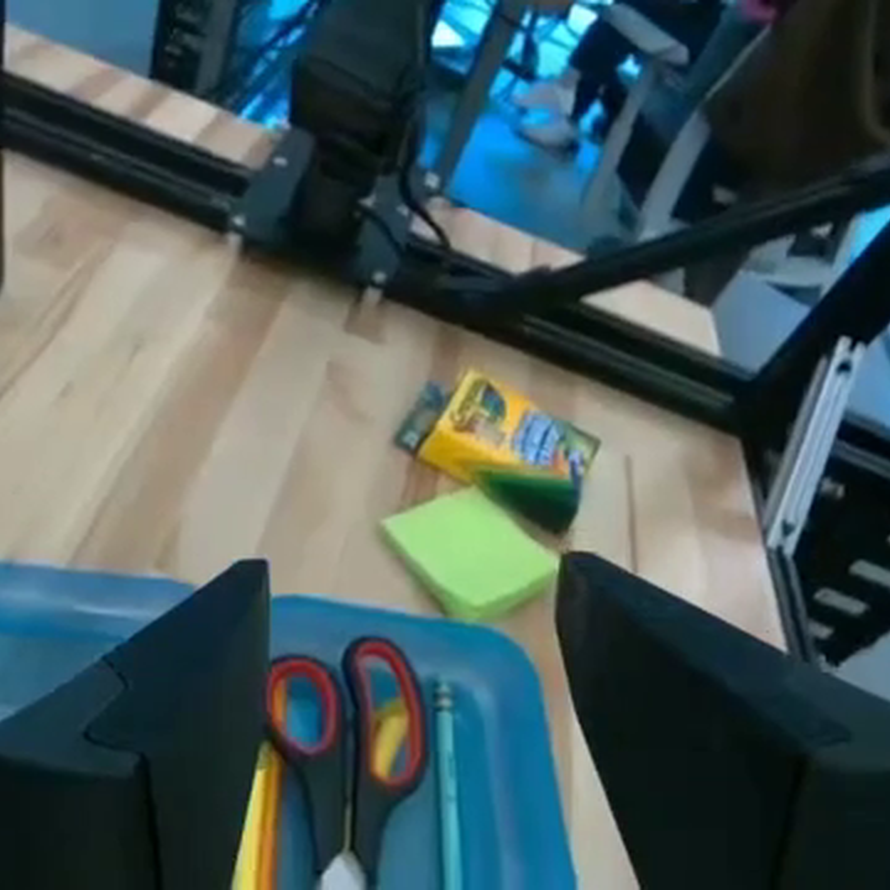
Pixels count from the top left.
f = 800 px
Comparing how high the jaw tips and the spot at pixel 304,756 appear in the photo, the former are higher.
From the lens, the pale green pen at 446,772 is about 35.8 cm away.
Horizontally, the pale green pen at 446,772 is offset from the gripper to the right.
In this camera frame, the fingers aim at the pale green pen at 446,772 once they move down.
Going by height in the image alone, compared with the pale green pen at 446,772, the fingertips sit higher.
